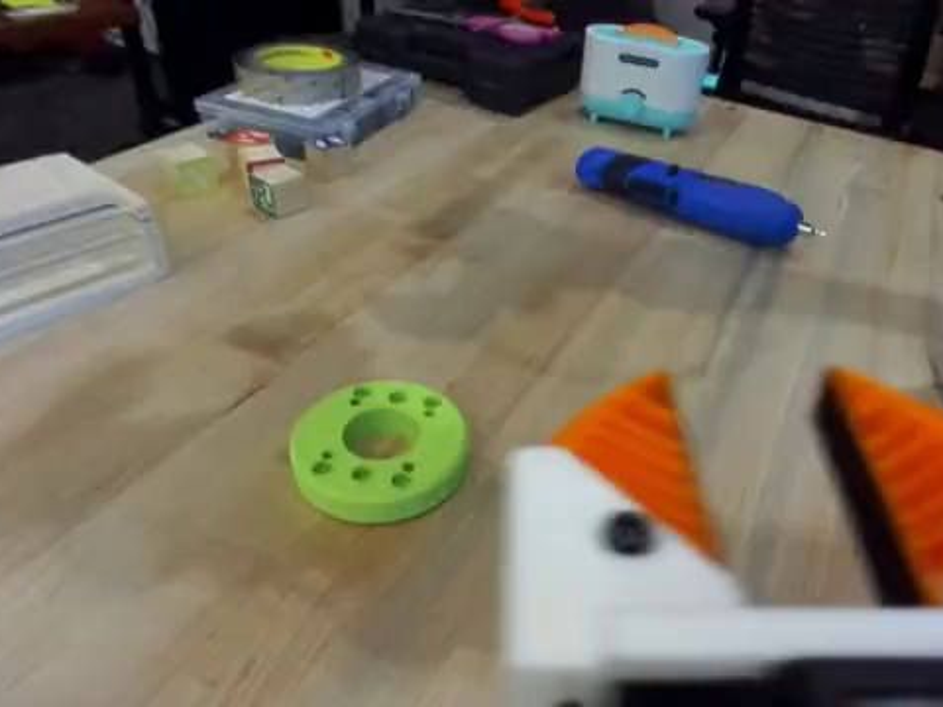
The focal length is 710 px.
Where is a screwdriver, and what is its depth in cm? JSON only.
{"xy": [729, 207], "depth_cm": 59.6}
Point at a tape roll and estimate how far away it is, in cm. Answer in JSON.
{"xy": [293, 71], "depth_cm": 65.1}
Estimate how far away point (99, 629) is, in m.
0.29
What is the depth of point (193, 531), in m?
0.33
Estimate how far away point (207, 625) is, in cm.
29.5
